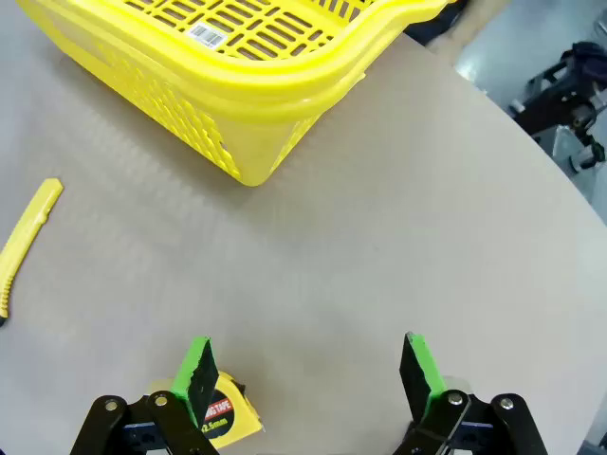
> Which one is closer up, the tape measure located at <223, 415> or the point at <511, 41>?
The tape measure located at <223, 415>.
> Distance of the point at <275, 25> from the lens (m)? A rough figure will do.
0.29 m.
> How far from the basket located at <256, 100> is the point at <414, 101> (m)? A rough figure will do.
0.27 m.
